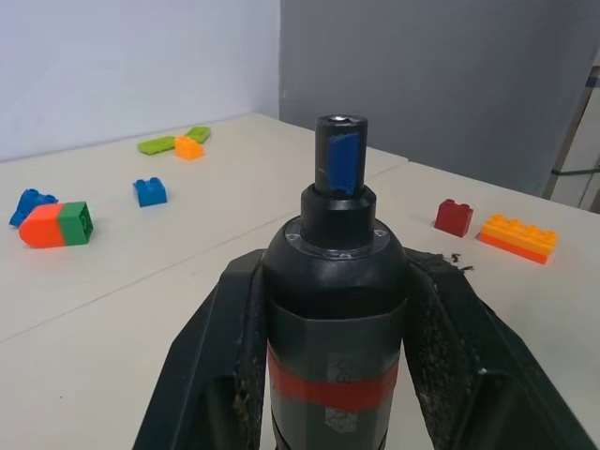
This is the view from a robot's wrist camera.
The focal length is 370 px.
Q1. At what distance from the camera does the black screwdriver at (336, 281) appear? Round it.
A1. Somewhere near 7 centimetres.

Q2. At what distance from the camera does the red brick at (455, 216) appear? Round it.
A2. Somewhere near 38 centimetres.

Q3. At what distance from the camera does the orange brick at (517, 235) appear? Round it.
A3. Somewhere near 35 centimetres.

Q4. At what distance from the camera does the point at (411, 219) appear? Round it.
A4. Somewhere near 41 centimetres.

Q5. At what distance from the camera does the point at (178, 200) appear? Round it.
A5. Somewhere near 42 centimetres.

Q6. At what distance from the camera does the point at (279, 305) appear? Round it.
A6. Somewhere near 8 centimetres.

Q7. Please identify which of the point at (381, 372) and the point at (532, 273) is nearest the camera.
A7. The point at (381, 372) is in front.

